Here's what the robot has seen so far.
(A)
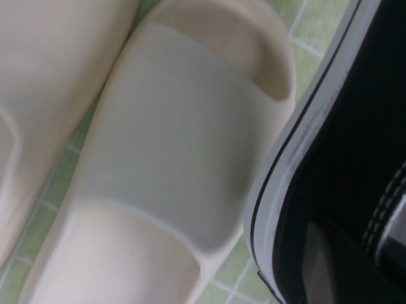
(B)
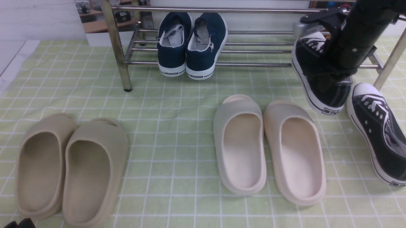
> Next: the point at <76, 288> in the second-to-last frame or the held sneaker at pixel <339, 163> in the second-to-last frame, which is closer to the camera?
The held sneaker at pixel <339, 163> in the second-to-last frame
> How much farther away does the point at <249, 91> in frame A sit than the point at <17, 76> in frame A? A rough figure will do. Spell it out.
Thirty-seven millimetres
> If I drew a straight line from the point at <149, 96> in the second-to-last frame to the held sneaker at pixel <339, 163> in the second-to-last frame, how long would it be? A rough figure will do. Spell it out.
Ninety-eight millimetres
